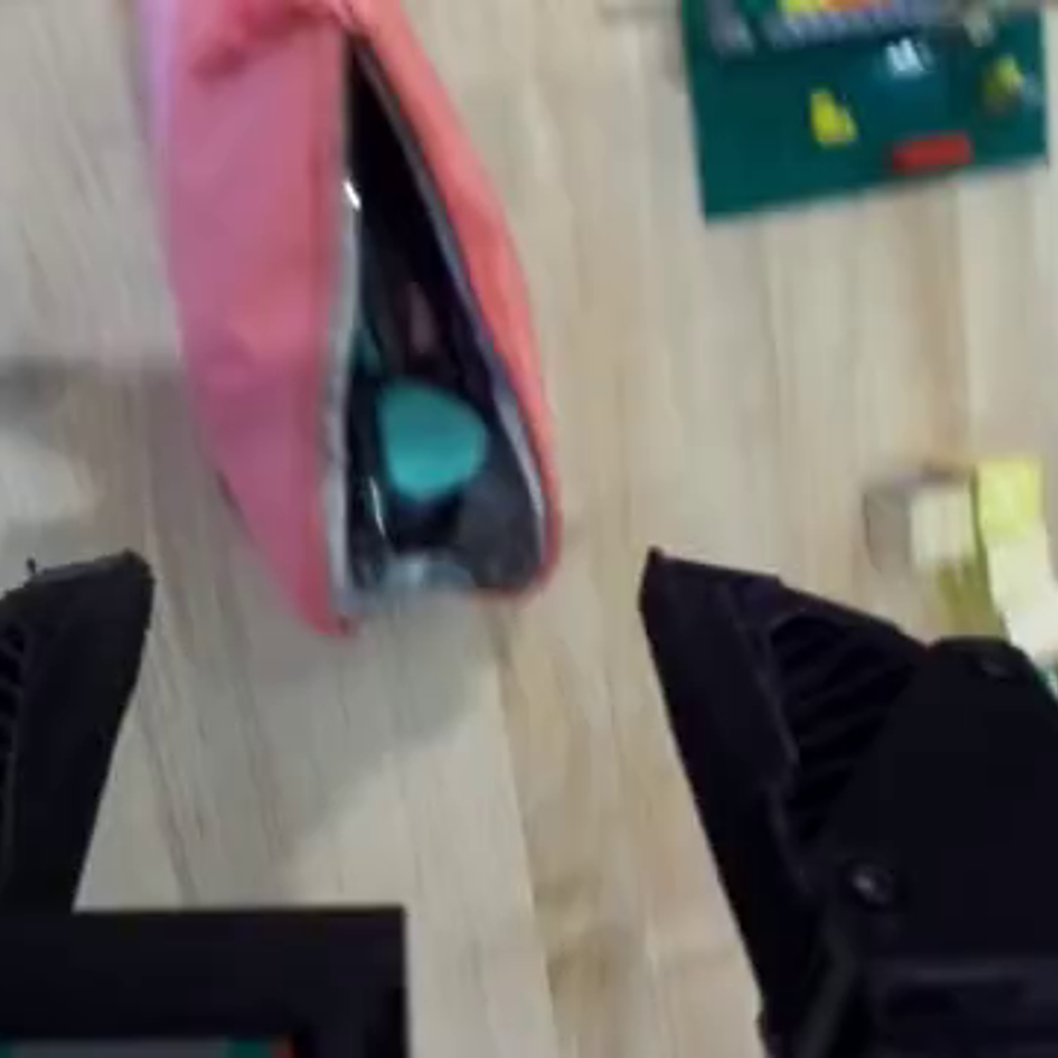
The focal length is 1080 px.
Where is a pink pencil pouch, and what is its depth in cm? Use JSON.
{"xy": [407, 310], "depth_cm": 36.0}
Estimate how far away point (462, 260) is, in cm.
30.2
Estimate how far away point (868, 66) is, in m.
0.416
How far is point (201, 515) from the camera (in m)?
0.382
